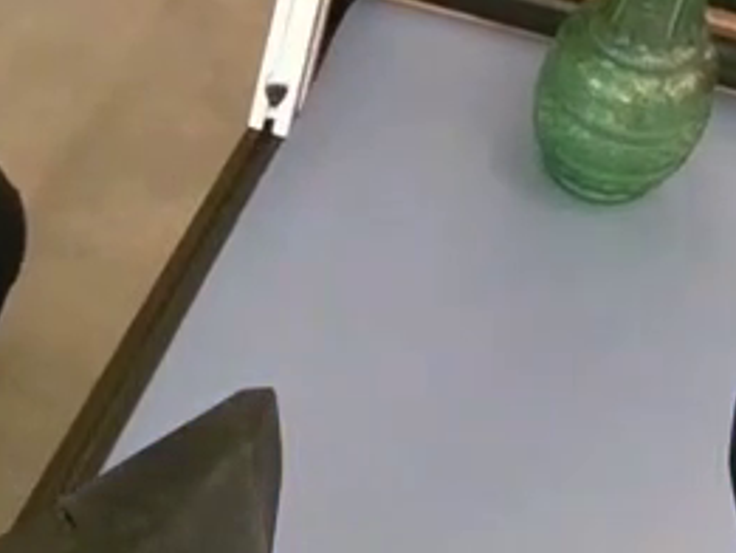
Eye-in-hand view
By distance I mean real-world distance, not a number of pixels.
Please give distance of the point at (311, 277) from the point at (91, 49). Reply in plain English. Between the point at (311, 277) and the point at (91, 49), the distance is 140.2 centimetres.
Depth to the point at (91, 49), please. Reply in plain English. The distance from the camera to the point at (91, 49) is 164.4 centimetres.
Need the closer of the point at (630, 227) and the point at (235, 534) to the camera. Reply in plain English. Depth-wise, of the point at (630, 227) and the point at (235, 534), the nearer is the point at (235, 534).
How far away from the viewer does the point at (441, 393) sit? Reply in plain English. The photo places the point at (441, 393) at a depth of 35.7 centimetres.
Please verify whether the lens is less than 60 centimetres from the point at (311, 277). Yes.
